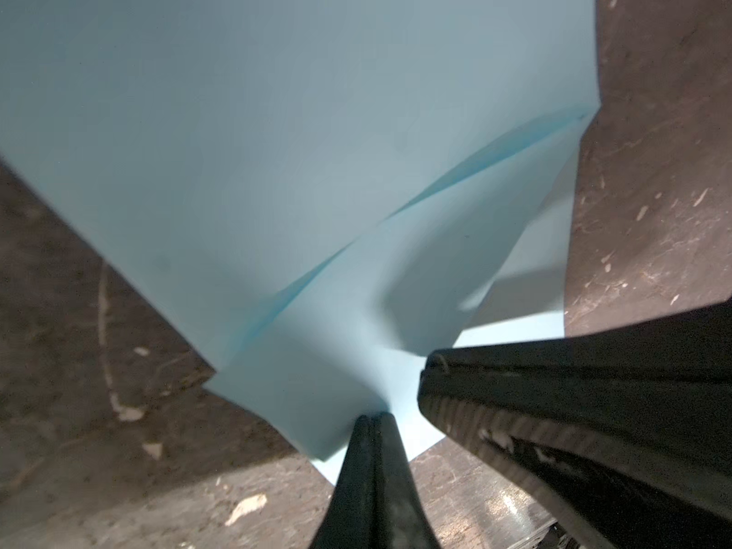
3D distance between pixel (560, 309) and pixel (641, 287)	53 millimeters
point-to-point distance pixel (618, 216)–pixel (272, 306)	111 millimeters
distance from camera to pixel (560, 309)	111 millimeters
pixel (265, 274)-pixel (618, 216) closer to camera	pixel (265, 274)
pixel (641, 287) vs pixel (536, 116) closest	pixel (536, 116)
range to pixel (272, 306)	65 millimeters
